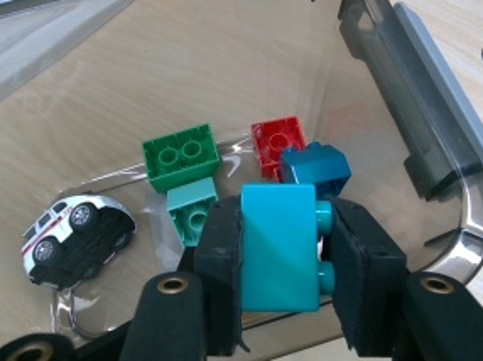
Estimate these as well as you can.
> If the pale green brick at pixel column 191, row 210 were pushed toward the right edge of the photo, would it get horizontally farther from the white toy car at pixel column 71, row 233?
yes
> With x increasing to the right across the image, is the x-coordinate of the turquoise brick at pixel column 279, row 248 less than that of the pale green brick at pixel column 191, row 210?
no
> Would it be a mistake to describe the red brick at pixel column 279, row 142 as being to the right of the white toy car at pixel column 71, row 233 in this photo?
no
